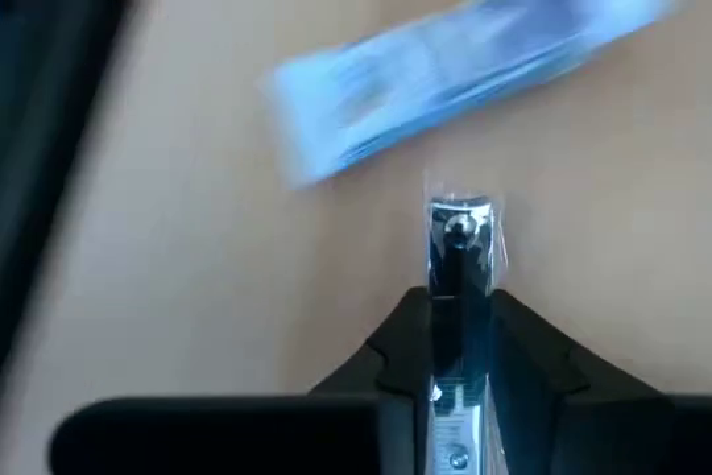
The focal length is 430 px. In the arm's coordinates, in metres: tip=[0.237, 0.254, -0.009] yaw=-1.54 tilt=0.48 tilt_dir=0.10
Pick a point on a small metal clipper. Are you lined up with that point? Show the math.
Small metal clipper: at (460, 251)
Going straight down, the gripper lands at: (461, 308)
Error right in the image ≈ -0.001 m
Error up in the image ≈ 0.013 m
Image right, in the arm's axes = (cos(yaw), sin(yaw)) = (cos(-1.54), sin(-1.54)) = (0.031, -1.000)
Image up, in the arm's axes = (-sin(yaw), cos(yaw)) = (1.000, 0.031)
Move = error right * image right + error up * image up = -0.001 * (0.031, -1.000) + 0.013 * (1.000, 0.031) = (0.013, 0.001) m
Goal = tip + move = (0.237, 0.254) + (0.013, 0.001) = (0.250, 0.255) m
Length of the move = sqrt(0.013^2 + 0.001^2) = 0.013 m
Lined up (within 0.02 m)? 0.013 < 0.02, so yes
